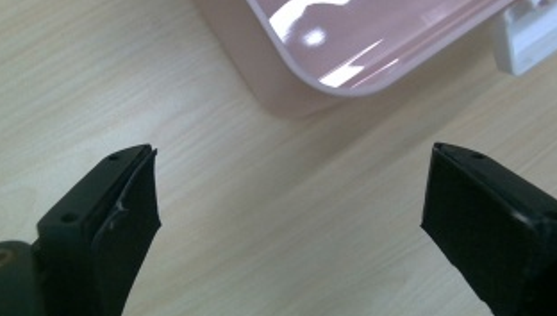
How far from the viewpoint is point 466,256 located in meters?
0.088

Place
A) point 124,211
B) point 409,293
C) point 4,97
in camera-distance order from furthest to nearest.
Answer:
point 409,293, point 4,97, point 124,211

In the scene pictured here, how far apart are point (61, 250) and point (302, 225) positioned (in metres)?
0.205

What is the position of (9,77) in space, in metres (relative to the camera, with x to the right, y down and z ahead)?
(-0.166, -0.050, 0.226)

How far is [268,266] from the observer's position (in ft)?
0.841

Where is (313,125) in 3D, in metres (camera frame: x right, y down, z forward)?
(0.023, -0.021, 0.259)

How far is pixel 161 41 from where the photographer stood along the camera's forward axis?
0.791 ft

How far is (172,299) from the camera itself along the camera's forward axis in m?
0.246

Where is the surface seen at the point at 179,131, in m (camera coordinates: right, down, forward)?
(-0.064, -0.017, 0.244)

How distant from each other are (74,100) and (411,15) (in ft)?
0.756

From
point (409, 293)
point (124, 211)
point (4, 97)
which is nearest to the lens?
point (124, 211)

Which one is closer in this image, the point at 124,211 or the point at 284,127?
the point at 124,211

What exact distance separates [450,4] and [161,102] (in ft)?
0.687

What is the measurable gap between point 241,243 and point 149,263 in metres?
0.060

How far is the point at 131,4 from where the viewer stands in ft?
0.778

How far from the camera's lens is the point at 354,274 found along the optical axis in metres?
0.266

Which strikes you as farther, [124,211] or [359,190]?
[359,190]

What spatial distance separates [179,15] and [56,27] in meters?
0.077

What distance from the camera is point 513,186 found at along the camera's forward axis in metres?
0.078

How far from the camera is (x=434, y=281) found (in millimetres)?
276

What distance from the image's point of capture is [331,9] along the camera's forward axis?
0.260m

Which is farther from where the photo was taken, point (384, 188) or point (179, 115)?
point (384, 188)

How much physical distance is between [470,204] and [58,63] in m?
0.241
